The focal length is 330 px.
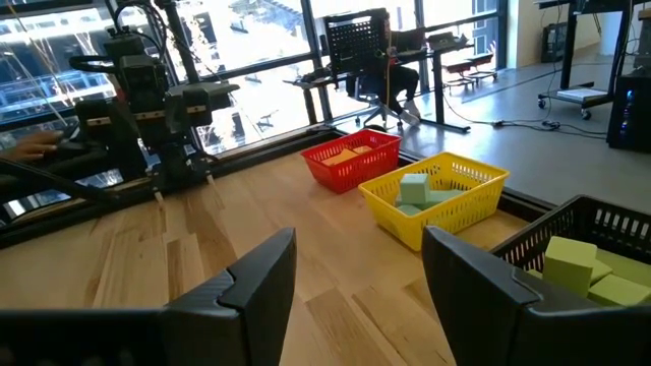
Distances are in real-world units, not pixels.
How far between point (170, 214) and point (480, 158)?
249.1 centimetres

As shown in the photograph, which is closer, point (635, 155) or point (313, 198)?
point (313, 198)

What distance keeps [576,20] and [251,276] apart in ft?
13.54

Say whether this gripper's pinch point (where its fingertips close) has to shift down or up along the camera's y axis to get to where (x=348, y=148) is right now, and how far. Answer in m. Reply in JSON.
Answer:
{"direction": "up", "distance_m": 0.088}

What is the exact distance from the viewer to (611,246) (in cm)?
30.9

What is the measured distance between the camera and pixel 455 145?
2.92 metres

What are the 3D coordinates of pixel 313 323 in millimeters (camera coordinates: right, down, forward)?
(-17, 133, 314)

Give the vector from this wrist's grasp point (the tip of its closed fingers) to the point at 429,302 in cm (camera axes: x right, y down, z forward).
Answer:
(8.2, 9.3, 20.3)

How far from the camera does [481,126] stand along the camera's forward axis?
3.27 m

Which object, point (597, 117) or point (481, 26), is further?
point (481, 26)

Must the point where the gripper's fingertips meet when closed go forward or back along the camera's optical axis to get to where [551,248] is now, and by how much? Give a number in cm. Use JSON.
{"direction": "forward", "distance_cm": 15.0}

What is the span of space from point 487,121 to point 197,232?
11.101 ft

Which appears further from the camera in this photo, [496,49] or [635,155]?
[496,49]

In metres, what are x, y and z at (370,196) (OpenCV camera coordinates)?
(0.049, 0.015, 0.412)

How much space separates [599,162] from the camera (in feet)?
7.22

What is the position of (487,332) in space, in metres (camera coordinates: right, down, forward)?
(0.033, 0.031, 0.069)

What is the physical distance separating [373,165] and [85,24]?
12.500 ft

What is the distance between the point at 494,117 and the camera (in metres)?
3.39

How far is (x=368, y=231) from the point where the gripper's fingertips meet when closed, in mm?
337

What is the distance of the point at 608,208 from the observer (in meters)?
0.31

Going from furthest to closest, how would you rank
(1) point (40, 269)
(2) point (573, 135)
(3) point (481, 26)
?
(3) point (481, 26) > (2) point (573, 135) > (1) point (40, 269)

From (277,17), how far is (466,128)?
239.3 cm

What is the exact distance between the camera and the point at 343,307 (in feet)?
1.07

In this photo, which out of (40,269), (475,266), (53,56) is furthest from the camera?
(53,56)

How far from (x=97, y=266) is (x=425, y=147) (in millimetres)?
2843

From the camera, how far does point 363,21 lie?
8.068ft

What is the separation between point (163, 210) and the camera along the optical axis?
2.068 feet
